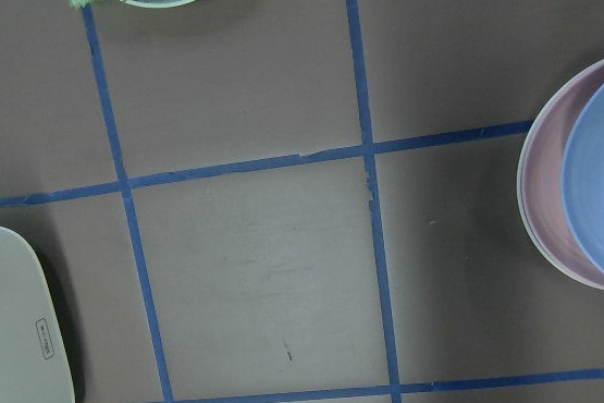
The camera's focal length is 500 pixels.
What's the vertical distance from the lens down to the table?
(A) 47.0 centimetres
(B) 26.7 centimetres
A
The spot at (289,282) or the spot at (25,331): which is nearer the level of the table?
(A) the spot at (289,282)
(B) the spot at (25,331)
A
